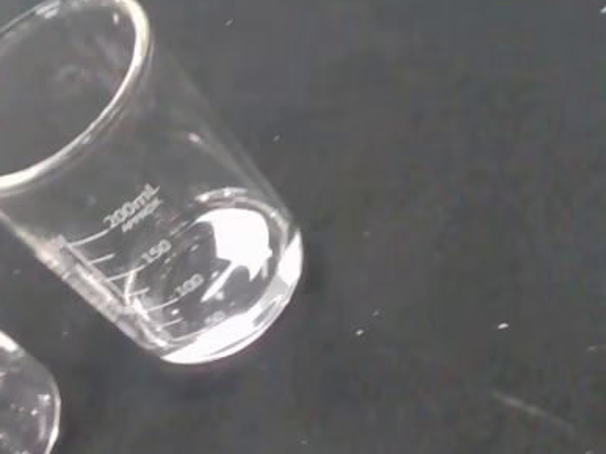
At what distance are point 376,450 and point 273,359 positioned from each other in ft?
0.15

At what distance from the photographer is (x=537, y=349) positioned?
0.25 m

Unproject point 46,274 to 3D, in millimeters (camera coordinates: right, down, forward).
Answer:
(-94, 18, 351)

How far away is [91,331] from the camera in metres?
0.32

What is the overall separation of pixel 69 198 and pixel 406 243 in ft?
0.34

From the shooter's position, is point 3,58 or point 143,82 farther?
point 3,58

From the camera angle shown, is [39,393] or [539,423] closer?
[539,423]

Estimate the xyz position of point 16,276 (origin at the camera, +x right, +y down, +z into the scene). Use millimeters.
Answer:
(-107, 19, 358)

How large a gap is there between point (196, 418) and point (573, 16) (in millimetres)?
176

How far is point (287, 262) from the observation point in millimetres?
293

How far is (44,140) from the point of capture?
278 mm

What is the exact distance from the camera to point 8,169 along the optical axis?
10.54 inches

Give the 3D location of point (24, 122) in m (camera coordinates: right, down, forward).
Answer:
(-0.080, -0.030, 0.275)

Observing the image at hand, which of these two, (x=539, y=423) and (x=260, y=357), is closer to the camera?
(x=539, y=423)

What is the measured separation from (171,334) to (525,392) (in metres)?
0.10

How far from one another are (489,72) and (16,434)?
0.19m

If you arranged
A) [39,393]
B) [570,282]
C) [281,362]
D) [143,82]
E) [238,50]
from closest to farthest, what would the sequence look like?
[143,82], [570,282], [281,362], [39,393], [238,50]

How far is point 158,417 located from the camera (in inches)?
11.38

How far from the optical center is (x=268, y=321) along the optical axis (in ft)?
0.95

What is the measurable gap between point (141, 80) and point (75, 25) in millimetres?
50

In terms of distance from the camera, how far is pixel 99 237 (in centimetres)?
24.7

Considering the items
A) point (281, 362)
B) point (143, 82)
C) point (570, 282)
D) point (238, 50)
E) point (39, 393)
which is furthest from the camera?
point (238, 50)

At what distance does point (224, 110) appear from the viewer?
1.190 ft
